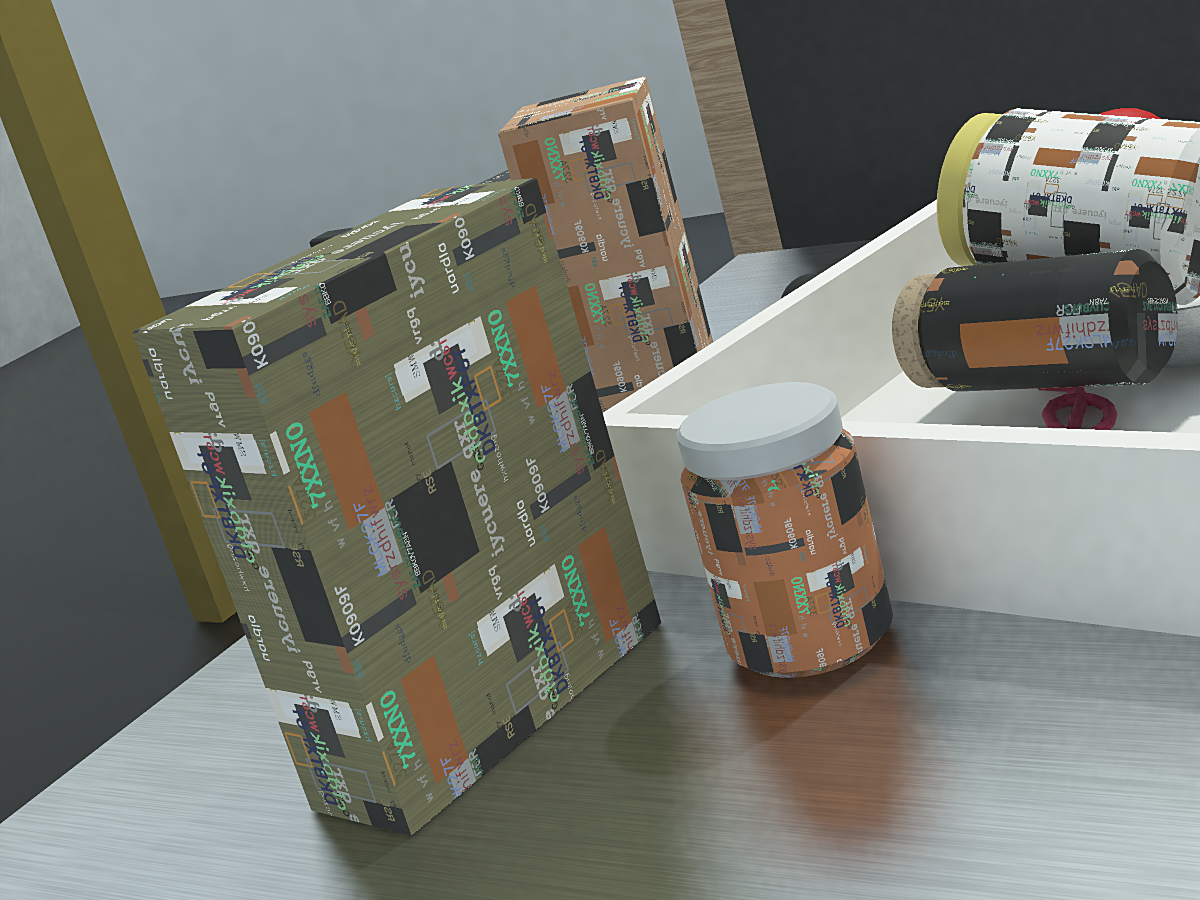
The estimated depth of the box at 614,230 from the camera is 85.1 centimetres.
Between the jar at 784,529 and the box at 614,230, the distance is 27.0 centimetres.
From the viewpoint of this photo, the jar at 784,529 is 62.9 centimetres away.
From the lens, the spot at pixel 697,332 is about 88.7 centimetres away.
The distance separating the spot at pixel 1189,387 and the spot at pixel 899,417 is roughly 14.5 centimetres.
Between the spot at pixel 1105,212 and the spot at pixel 378,378, the more distant from the lens is the spot at pixel 1105,212.
The estimated depth of the spot at pixel 671,295 from the camera is 86.0 centimetres.
